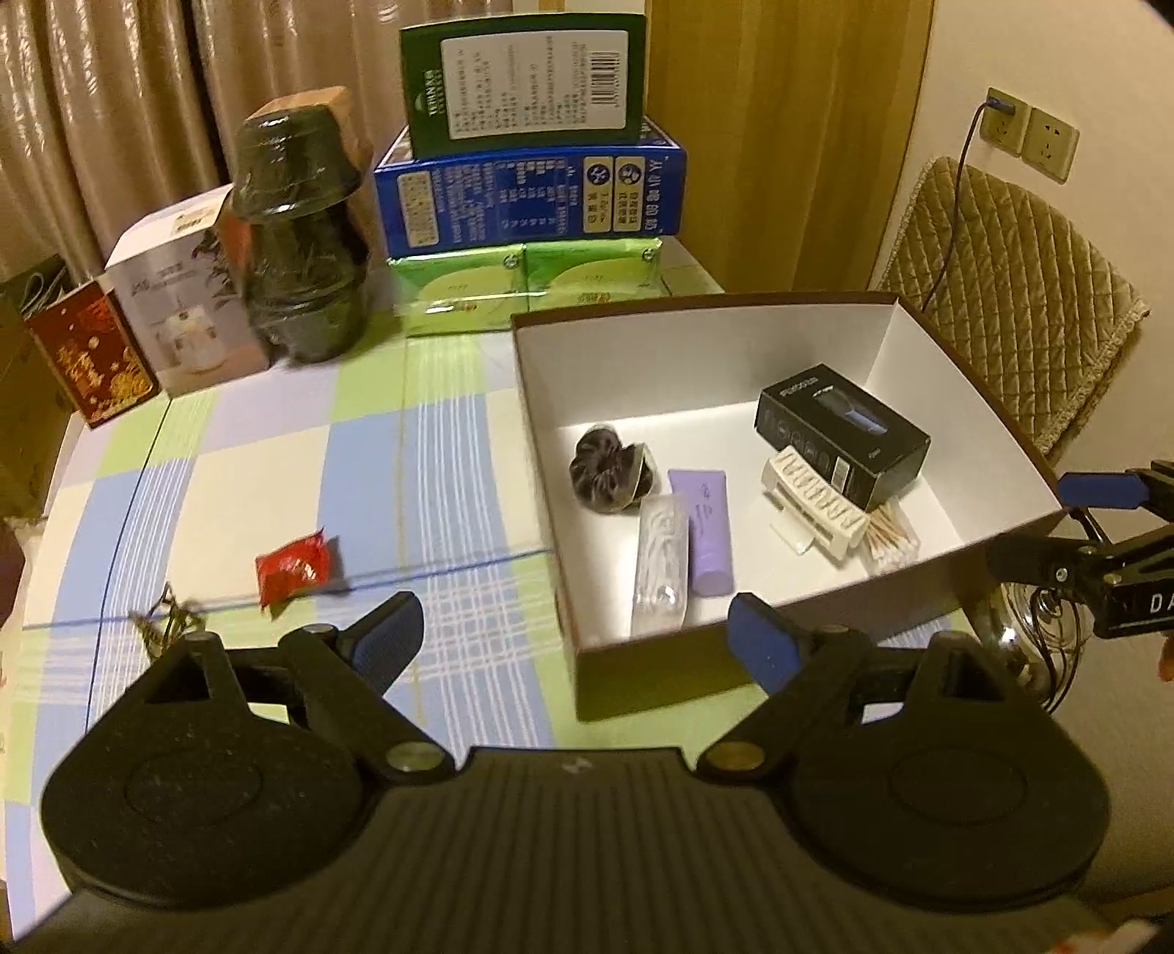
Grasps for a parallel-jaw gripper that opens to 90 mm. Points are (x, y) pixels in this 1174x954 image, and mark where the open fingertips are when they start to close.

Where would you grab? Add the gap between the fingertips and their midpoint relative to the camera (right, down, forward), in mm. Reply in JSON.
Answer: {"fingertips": [[244, 580], [349, 572]], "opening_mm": 87, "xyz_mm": [-202, 78, 351]}

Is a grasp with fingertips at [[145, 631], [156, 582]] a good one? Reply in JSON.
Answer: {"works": false, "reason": "misses"}

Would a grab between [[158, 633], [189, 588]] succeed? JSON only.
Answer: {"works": true}

